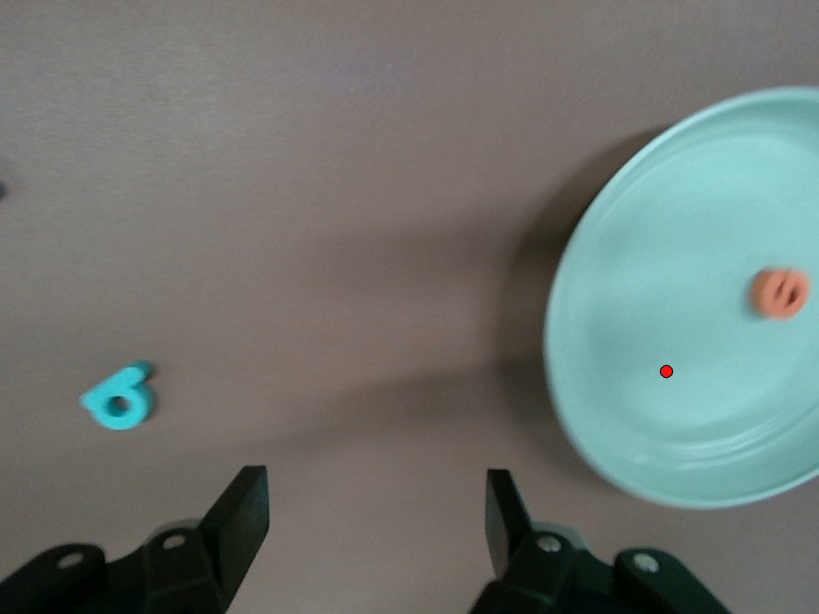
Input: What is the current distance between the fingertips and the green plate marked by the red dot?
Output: 0.168 m.
